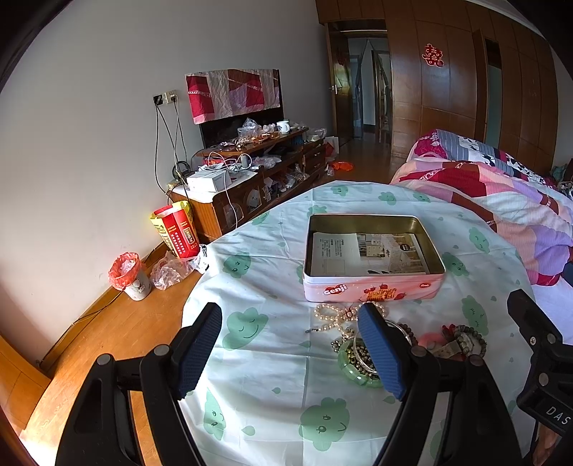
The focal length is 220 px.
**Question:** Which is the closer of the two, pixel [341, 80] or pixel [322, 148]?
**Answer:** pixel [322, 148]

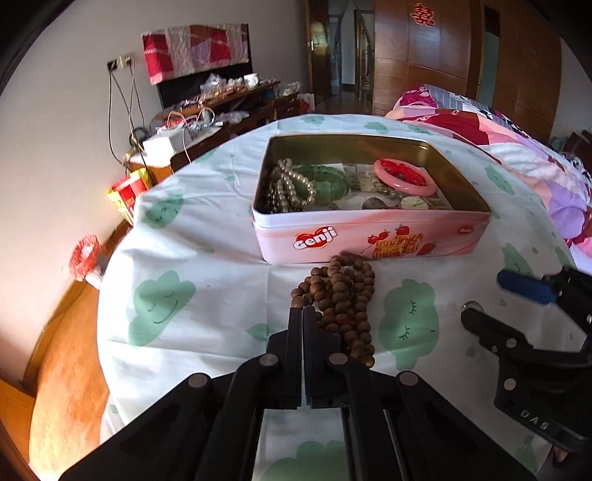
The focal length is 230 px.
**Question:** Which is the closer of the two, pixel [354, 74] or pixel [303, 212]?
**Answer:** pixel [303, 212]

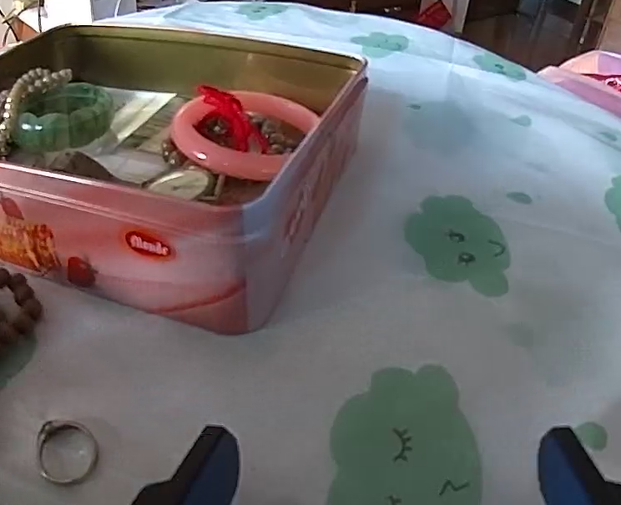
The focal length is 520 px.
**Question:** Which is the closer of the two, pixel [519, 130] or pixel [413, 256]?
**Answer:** pixel [413, 256]

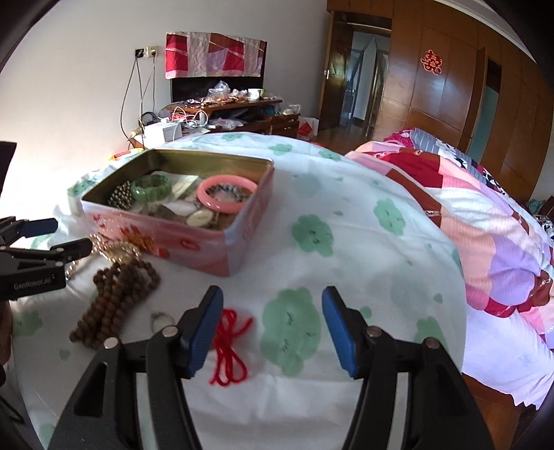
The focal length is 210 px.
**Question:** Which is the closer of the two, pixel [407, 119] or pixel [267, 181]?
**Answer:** pixel [267, 181]

